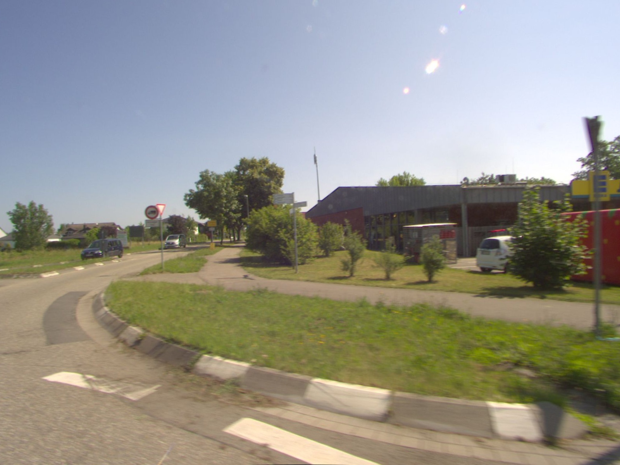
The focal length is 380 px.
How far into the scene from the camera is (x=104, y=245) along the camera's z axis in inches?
987

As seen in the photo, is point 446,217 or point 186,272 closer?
point 186,272

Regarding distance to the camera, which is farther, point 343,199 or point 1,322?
point 343,199

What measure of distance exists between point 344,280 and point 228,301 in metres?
5.79

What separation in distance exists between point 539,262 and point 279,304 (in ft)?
23.3

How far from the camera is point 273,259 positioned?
20287 millimetres

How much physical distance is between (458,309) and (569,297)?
335cm

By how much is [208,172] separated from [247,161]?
26.7 feet

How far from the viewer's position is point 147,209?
16.7 meters

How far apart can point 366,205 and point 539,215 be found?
103ft

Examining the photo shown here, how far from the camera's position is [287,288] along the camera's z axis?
37.5ft

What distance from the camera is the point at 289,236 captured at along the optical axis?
1957 cm

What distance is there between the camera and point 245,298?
8.75 m

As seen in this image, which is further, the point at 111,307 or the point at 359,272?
the point at 359,272

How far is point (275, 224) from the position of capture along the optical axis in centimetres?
2027

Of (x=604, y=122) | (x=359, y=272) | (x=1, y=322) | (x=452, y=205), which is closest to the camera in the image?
(x=604, y=122)

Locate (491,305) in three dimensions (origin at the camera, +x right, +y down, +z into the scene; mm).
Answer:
(3847, 1488, 8179)

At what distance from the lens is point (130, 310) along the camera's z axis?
6912 mm

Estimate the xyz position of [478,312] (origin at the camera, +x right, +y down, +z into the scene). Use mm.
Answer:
(3250, 1485, 7415)

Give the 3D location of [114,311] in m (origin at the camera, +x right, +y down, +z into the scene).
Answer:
(-3.77, 1.46, 7.19)

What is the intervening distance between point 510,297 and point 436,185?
20.2 metres

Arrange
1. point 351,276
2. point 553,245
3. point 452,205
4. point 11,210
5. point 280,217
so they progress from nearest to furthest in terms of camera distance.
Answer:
point 553,245
point 351,276
point 280,217
point 452,205
point 11,210

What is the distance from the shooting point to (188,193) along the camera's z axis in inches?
1748
